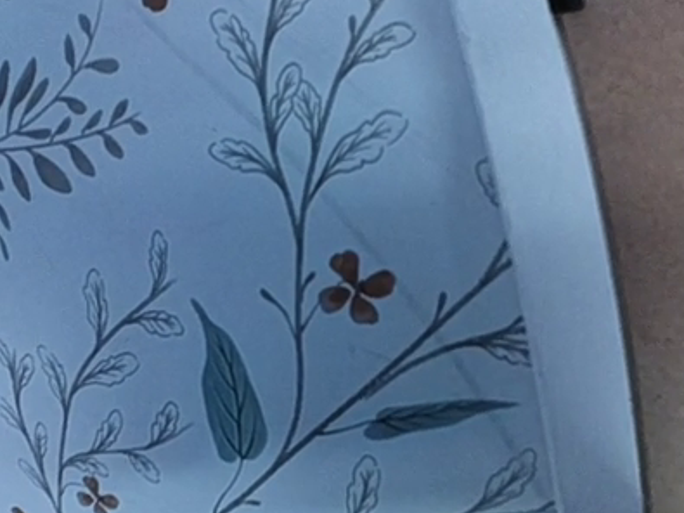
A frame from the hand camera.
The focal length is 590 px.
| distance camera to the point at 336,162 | 0.11 m |
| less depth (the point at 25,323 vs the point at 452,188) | the point at 452,188 |
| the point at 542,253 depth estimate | 0.09 m |
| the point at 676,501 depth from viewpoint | 0.09 m |
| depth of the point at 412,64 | 0.10 m |
